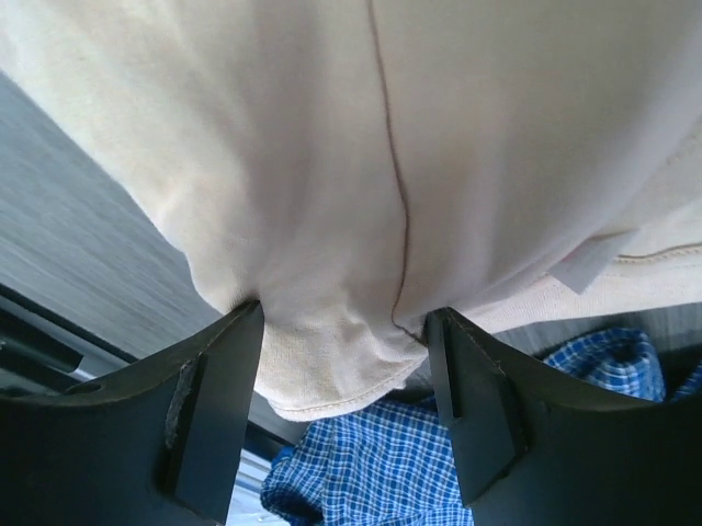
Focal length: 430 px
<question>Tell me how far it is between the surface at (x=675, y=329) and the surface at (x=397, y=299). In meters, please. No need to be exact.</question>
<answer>0.13 meters</answer>
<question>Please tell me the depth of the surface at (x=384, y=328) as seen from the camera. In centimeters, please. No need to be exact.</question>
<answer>15 centimeters</answer>
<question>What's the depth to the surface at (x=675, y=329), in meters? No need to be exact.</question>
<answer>0.18 meters</answer>
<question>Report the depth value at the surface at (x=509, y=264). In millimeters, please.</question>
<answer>128 millimeters</answer>
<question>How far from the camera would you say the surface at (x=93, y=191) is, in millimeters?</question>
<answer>136 millimeters</answer>
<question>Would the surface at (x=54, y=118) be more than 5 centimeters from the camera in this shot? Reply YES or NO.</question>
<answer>YES</answer>
